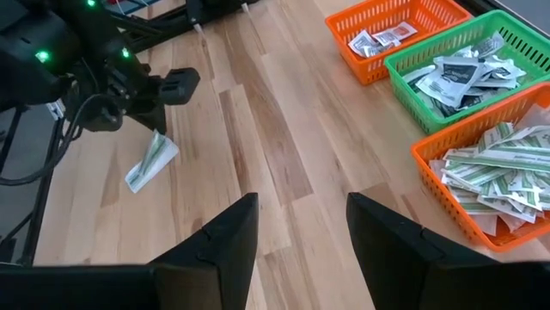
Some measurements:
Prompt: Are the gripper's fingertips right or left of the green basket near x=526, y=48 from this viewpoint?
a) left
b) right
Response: a) left

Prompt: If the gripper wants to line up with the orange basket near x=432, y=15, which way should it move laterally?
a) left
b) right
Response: b) right

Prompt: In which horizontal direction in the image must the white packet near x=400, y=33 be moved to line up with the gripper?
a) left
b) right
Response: a) left

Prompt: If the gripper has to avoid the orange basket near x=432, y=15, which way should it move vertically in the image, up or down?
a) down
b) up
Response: a) down

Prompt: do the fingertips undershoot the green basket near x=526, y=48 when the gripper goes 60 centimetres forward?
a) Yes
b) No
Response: b) No

